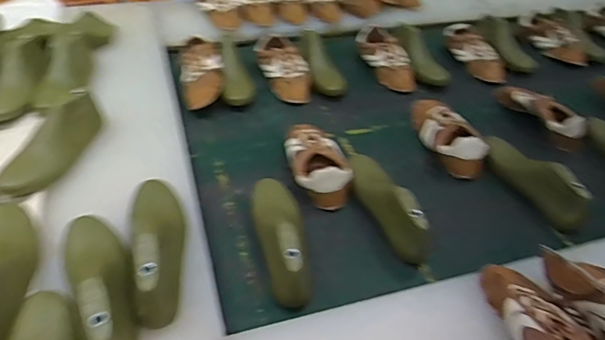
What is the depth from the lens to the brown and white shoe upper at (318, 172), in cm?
88.1
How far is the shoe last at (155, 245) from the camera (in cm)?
64.2
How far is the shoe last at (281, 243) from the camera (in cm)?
72.9
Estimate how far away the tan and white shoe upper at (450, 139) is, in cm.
97.6
